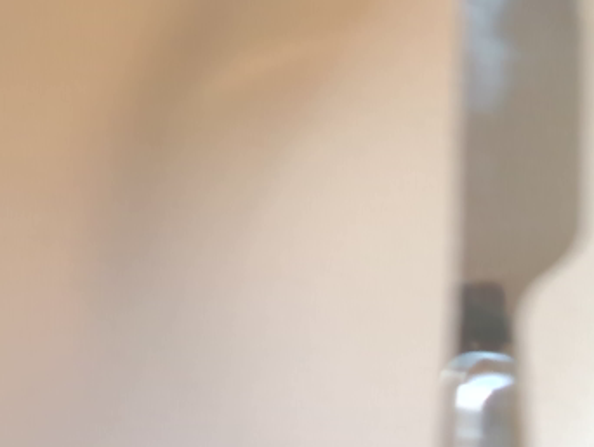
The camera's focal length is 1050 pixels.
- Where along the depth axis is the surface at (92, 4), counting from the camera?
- around 21.7 cm
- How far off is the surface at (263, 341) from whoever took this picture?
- around 26.3 cm
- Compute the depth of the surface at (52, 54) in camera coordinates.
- around 21.5 cm
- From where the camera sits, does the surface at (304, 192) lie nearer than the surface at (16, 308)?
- no
